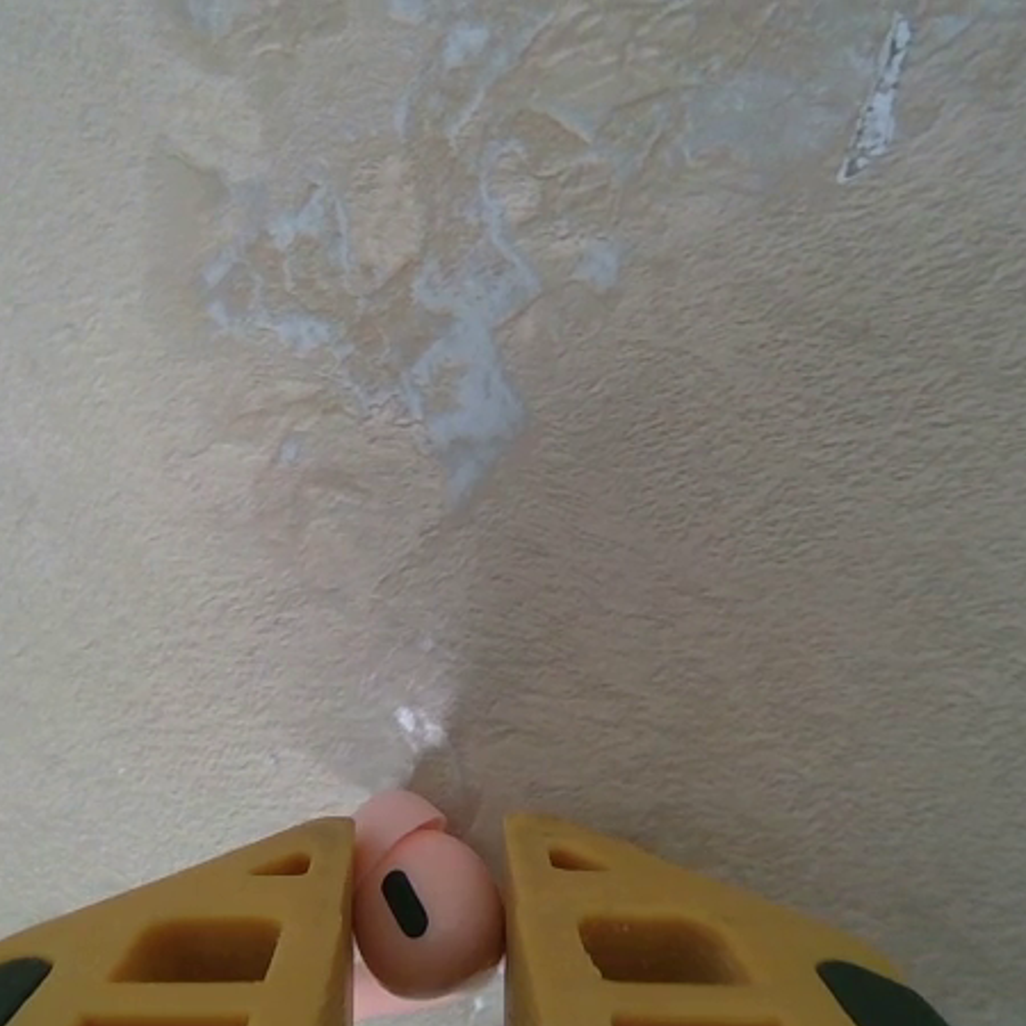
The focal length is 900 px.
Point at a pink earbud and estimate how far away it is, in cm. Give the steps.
Location: (425, 894)
Edges: (428, 803), (428, 1002)
Span in the image = 1002 − 803 = 199 px
Physical span ≈ 1.9 cm
Depth = focal length × physical span ÷ span in the image = 900 × 1.9 ÷ 199 = 8.6 cm
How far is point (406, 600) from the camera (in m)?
0.100
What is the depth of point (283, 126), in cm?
9.6
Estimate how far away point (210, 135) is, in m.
0.100
